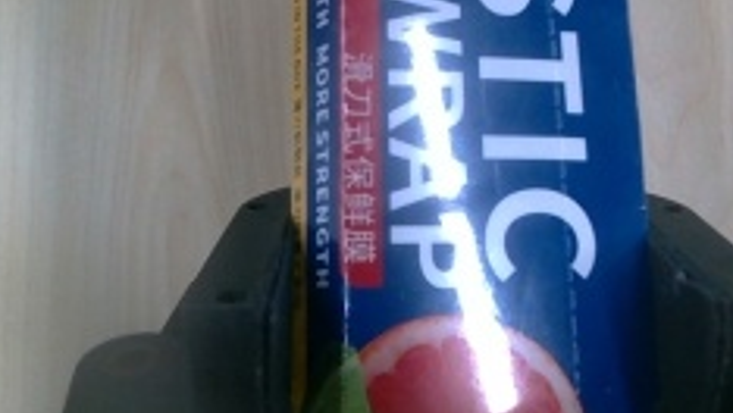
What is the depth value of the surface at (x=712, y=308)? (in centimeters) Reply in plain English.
Looks like 6.7cm.

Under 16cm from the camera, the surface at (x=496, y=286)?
yes

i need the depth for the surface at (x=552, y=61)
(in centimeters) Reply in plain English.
It's about 7.5cm away.

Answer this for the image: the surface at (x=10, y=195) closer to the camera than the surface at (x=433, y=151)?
no

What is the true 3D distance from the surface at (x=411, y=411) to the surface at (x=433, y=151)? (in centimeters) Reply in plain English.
Roughly 2.8cm in a straight line.

